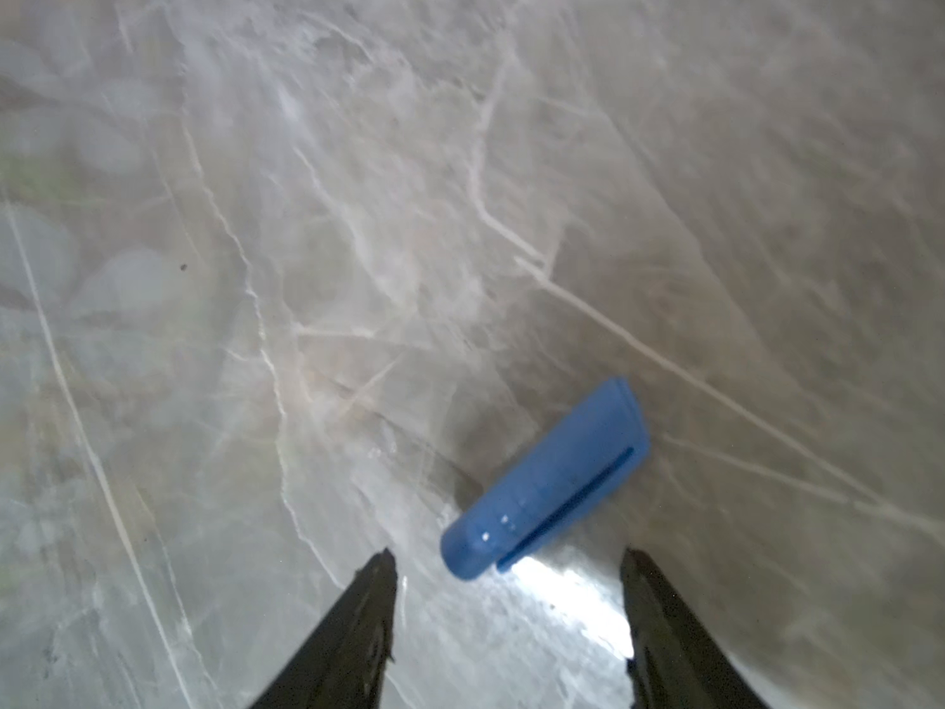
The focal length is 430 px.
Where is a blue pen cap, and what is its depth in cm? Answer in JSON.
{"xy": [597, 444], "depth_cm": 9.2}
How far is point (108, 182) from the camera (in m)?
0.15
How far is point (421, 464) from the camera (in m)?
0.12
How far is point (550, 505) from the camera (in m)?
0.10
